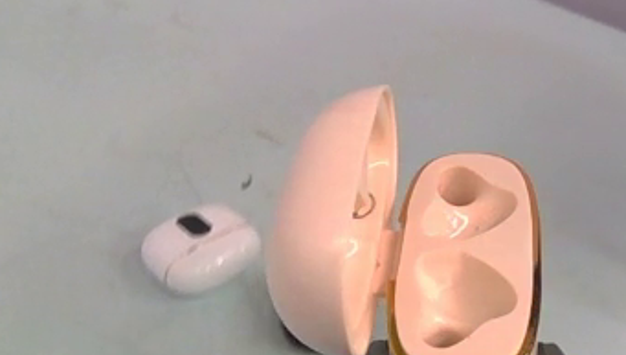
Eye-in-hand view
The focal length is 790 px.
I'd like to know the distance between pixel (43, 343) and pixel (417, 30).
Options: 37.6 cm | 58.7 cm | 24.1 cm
37.6 cm
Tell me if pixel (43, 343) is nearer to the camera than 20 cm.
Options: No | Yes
No
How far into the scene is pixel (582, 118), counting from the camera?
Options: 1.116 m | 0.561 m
0.561 m
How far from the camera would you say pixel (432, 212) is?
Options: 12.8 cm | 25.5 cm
12.8 cm
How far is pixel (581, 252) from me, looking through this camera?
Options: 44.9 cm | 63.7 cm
44.9 cm
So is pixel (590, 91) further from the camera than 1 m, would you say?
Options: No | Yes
No
